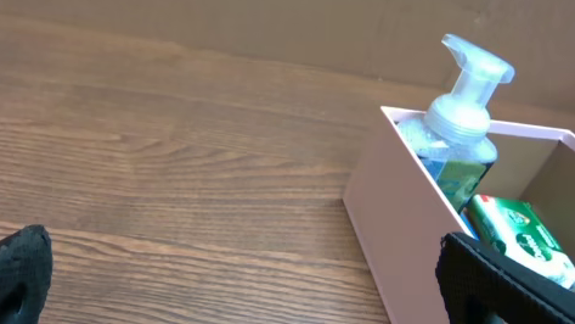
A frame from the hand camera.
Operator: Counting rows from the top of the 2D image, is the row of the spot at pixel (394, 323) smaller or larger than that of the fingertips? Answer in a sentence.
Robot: The row number is larger for the spot at pixel (394, 323).
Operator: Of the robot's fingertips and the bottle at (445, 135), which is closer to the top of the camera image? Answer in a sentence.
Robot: The bottle at (445, 135) is nearer the top of the camera image than the robot's fingertips.
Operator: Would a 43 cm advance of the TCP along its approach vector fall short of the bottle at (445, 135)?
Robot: No.
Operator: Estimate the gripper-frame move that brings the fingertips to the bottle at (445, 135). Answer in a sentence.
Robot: It's 14.4 cm to the right, 7.3 cm down and 17.7 cm forward in the gripper's frame.
